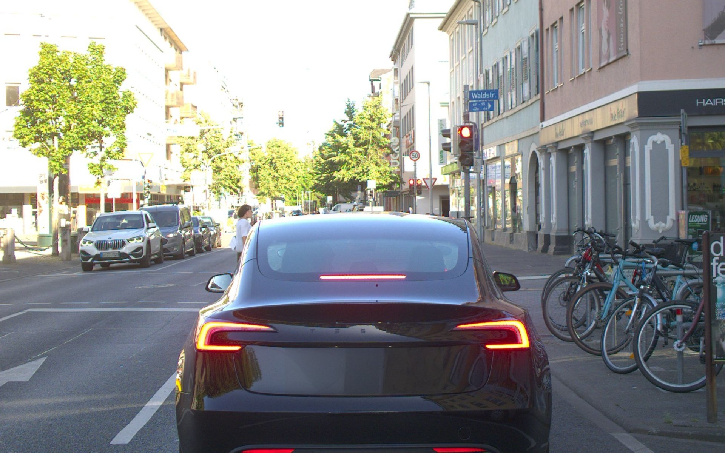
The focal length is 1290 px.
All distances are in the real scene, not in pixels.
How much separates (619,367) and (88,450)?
5042 mm

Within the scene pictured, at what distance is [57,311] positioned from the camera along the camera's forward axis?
62.7 feet

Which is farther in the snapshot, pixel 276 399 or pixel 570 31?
pixel 570 31

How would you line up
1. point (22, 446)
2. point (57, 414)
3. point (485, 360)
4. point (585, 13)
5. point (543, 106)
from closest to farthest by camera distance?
point (485, 360)
point (22, 446)
point (57, 414)
point (585, 13)
point (543, 106)

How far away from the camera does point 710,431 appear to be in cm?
847

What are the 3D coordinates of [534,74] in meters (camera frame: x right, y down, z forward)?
(5.82, -4.89, 43.15)

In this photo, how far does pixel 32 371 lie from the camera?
11.9m

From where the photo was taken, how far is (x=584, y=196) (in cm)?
3730

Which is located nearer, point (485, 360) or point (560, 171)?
point (485, 360)

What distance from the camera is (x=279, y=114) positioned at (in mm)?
64571

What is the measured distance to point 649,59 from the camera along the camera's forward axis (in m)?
27.5

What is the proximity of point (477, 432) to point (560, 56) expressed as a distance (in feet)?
112

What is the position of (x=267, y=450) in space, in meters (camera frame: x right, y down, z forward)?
(-0.40, 1.00, 5.69)

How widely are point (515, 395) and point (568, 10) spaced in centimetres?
3249

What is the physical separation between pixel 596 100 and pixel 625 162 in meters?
2.64

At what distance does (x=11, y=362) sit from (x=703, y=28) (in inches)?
728

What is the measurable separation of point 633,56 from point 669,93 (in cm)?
205

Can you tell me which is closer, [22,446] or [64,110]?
[22,446]

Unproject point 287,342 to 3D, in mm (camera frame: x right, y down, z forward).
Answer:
(-325, 537, 5778)

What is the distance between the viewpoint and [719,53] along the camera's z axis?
26803 millimetres

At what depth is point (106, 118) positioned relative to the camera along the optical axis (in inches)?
1742

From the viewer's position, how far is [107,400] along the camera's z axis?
10140 mm

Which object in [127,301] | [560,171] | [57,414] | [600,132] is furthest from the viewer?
[560,171]
